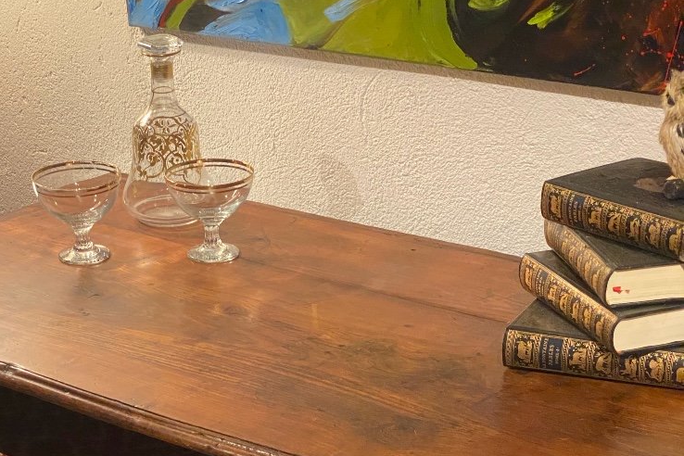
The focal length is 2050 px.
<question>what's the real distance the coupe glass near <78, 203> to the glass decanter near <159, 140>
A rough figure will do. Spell it out.</question>
<answer>Eighteen centimetres</answer>
<question>I'm trying to figure out if the glass decanter or the gilt decorated book spine near <568, 299> is closer to the camera. Which?</question>
<answer>The gilt decorated book spine</answer>
<question>So how far away from us is the coupe glass near <78, 203> in this picture? A rough figure will do. Spell it out.</question>
<answer>Two hundred forty-nine centimetres</answer>
<question>Let me know the depth of the surface at <86, 50>. A rough figure will do. Spell it out.</question>
<answer>Two hundred ninety-six centimetres</answer>
